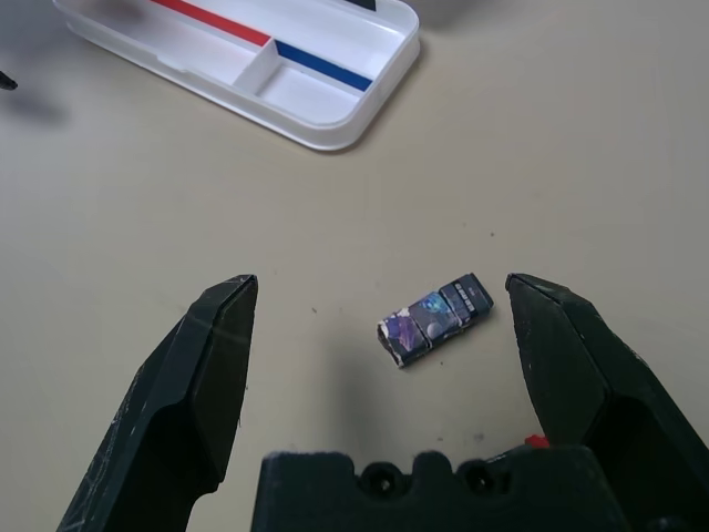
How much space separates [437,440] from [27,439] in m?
0.155

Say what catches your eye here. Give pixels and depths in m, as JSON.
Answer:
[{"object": "tiny dark grey-silver block", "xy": [434, 319], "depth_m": 0.157}]

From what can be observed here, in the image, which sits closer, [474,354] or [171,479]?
[171,479]

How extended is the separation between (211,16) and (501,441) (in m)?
0.248

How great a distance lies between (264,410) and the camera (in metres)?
0.161

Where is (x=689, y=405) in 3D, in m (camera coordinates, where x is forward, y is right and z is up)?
(0.146, 0.115, -0.047)

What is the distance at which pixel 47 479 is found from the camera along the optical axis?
0.159 meters

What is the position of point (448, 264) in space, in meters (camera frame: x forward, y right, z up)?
(0.176, 0.040, 0.000)

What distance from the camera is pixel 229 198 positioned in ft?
0.648

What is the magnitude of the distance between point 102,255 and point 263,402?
0.330ft

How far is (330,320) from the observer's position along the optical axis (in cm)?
17.2

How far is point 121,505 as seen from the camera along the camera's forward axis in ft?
0.204

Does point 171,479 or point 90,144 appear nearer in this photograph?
point 171,479

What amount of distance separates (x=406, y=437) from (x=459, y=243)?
7.8 centimetres

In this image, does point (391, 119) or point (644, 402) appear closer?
point (644, 402)

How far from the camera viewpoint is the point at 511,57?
8.29 inches

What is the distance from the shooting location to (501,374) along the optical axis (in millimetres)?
157

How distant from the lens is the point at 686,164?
0.179m
